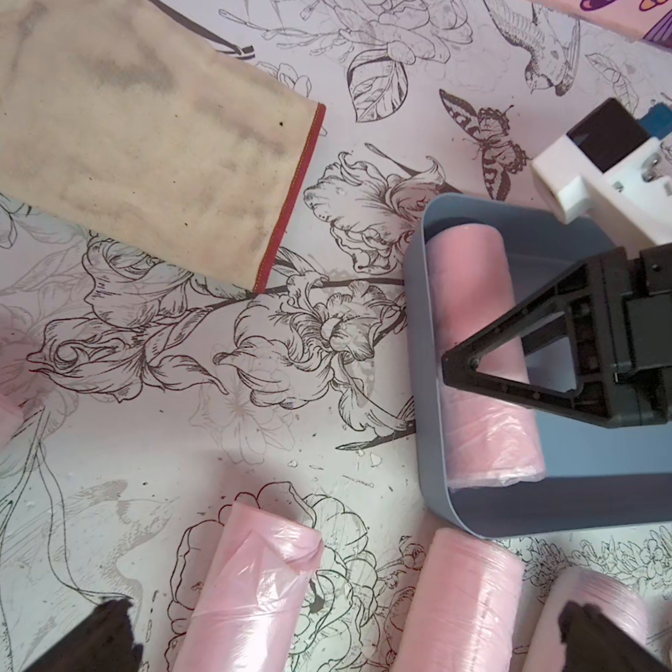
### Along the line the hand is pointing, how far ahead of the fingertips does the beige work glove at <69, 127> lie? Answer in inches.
Still 7.6 inches.

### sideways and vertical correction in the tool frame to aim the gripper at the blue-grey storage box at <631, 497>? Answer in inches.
Move 7.2 inches right and 4.3 inches down.

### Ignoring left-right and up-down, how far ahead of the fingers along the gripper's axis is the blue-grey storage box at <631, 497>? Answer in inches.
6.4 inches from the fingertips.

